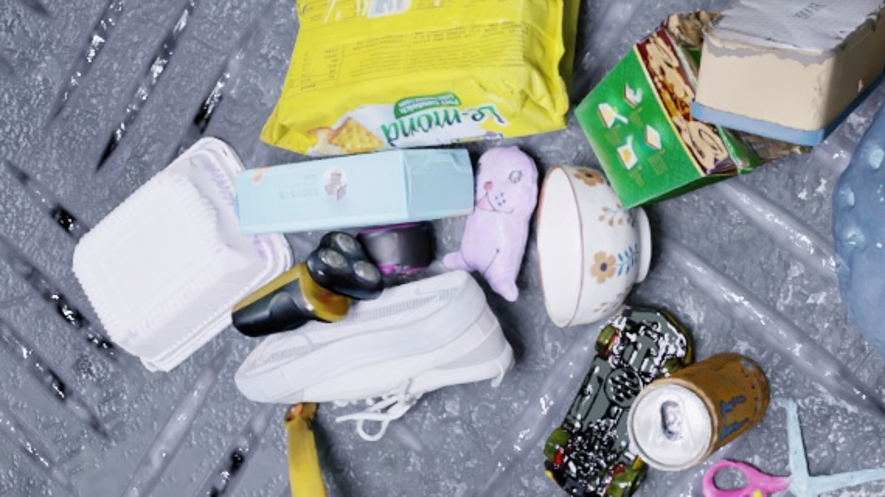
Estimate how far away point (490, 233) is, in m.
1.03
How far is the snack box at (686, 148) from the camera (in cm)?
96.3
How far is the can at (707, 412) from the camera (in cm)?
93.9
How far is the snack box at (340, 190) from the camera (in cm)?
105.1
